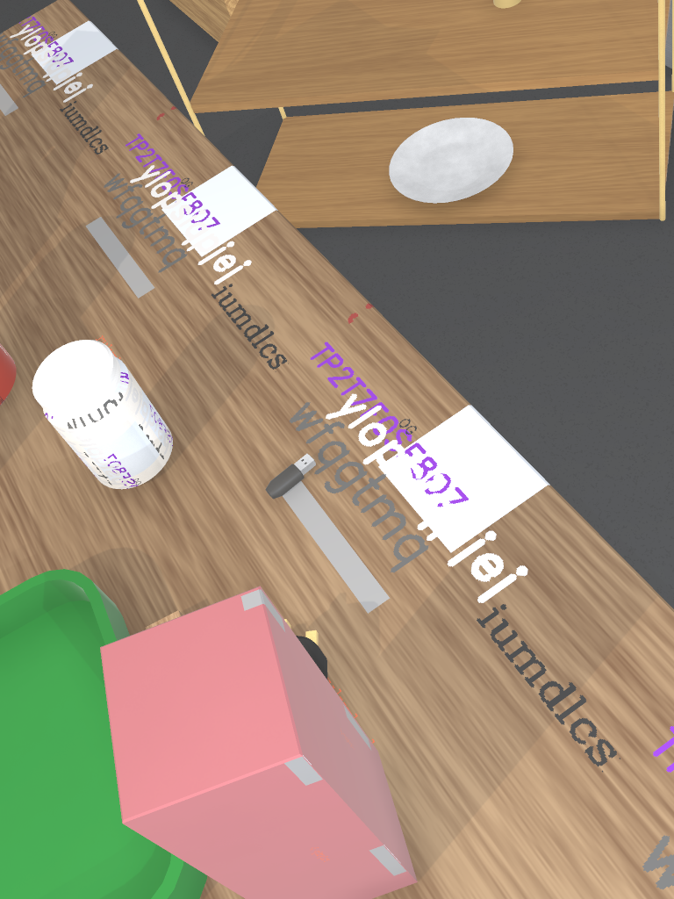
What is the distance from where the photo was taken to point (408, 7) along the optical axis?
1.662 meters

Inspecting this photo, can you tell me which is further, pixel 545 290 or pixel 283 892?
pixel 545 290

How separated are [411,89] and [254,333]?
927mm

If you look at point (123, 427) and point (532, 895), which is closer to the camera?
point (532, 895)

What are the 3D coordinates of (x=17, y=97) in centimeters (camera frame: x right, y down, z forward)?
(-33.5, -36.8, 104.4)

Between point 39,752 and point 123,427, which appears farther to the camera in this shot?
point 123,427

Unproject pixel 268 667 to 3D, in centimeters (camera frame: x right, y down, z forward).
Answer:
(-2.5, 8.0, 36.6)

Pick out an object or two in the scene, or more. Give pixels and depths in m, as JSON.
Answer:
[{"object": "plug", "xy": [290, 477], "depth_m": 0.656}]

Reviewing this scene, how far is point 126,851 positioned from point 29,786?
3.11 inches

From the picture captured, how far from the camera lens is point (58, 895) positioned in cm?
54.5

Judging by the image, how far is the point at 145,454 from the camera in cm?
67.6

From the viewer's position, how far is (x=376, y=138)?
1.917 metres

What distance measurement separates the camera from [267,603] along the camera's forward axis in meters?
0.388

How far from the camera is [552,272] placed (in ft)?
5.336

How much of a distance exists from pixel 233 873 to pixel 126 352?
45.8 cm

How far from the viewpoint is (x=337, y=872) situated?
45.5 centimetres

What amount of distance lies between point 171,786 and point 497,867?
22.1cm

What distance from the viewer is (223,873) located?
1.361 ft
